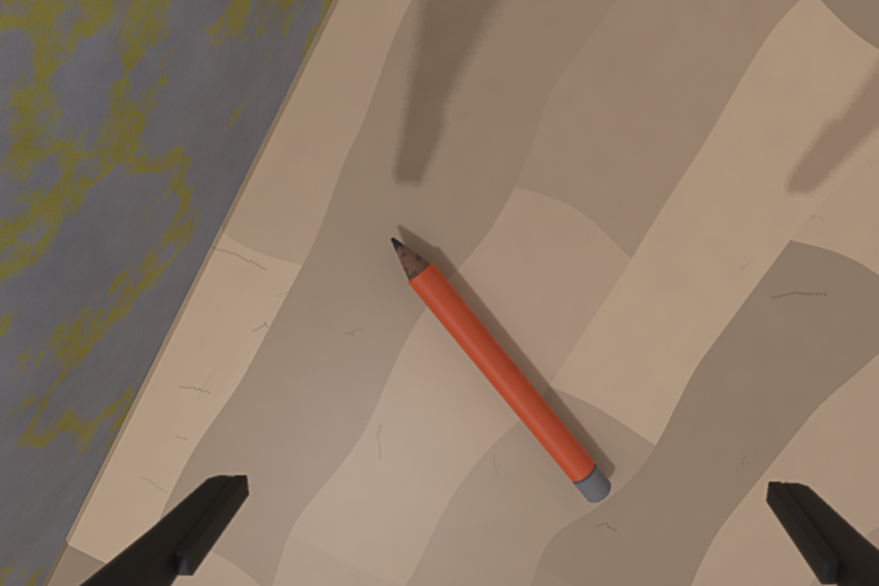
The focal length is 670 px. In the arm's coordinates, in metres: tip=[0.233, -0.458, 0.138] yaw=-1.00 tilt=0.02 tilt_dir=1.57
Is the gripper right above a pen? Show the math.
Pen: pixel (502, 373)
Spot straight below the gripper: (513, 349)
Offset right in the picture ~ -0.003 m
Offset up in the picture ~ -0.004 m
Picture right, in the arm's axes = (cos(yaw), sin(yaw)) = (cos(-1.00), sin(-1.00)) = (0.540, -0.841)
Picture up, in the arm's axes = (-sin(yaw), cos(yaw)) = (0.841, 0.540)
Move = offset right * picture right + offset up * picture up = -0.003 * (0.540, -0.841) + (-0.004) * (0.841, 0.540) = (-0.005, 0.000) m
New position = tip + move = (0.233, -0.458) + (-0.005, 0.000) = (0.228, -0.458) m
Length of the move = sqrt((-0.005)**2 + 0.000**2) = 0.005 m
Lined up (within 0.02 m)? 0.005 < 0.02, so yes
